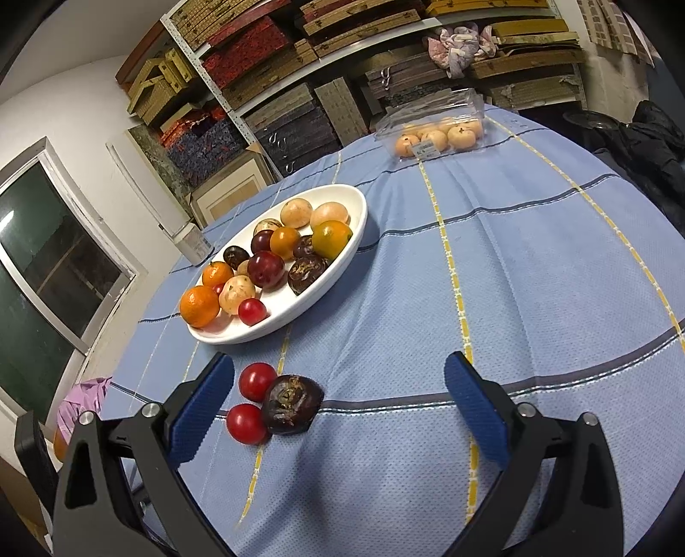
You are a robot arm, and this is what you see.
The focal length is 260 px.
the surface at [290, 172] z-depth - 55 inches
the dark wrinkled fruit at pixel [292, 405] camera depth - 6 inches
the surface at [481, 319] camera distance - 6 inches
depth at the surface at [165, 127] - 49 inches
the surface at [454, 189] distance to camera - 10 inches
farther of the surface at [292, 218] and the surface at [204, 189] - the surface at [204, 189]
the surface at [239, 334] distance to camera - 8 inches
